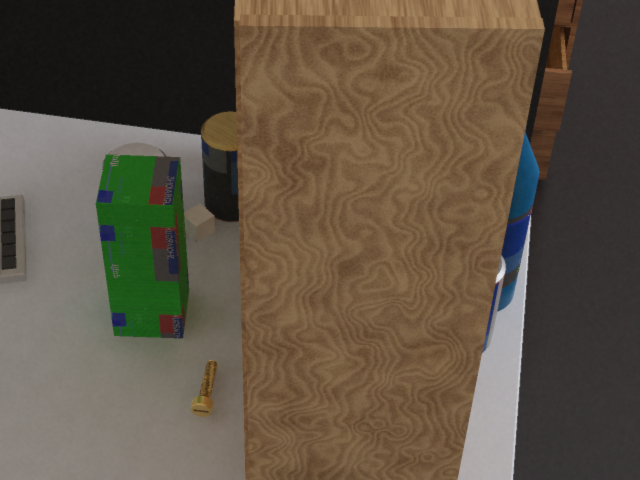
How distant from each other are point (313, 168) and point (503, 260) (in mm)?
483

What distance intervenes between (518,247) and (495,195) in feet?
1.536

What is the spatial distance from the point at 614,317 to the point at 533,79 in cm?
169.8

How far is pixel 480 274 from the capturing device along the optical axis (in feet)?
3.139

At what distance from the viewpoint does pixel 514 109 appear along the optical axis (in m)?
0.839

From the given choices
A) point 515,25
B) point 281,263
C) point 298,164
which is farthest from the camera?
point 281,263

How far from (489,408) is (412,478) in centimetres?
20.0

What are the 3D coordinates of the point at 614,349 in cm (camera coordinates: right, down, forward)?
(55.4, 20.6, 239.0)

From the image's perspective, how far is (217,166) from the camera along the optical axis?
4.719 feet

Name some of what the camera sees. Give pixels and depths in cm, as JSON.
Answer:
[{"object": "block", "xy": [199, 222], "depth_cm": 146.5}, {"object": "bolt", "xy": [203, 399], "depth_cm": 129.7}]

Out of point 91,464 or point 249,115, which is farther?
point 91,464

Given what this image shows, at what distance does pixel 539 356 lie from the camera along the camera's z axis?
2373 mm

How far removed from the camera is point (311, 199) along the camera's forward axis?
2.940ft

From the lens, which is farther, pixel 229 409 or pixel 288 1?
pixel 229 409

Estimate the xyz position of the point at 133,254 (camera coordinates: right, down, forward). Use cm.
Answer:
(-18.9, 1.5, 128.5)

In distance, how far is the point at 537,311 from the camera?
8.036 feet

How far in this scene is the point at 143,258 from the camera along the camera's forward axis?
4.227 ft

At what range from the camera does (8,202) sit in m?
1.493
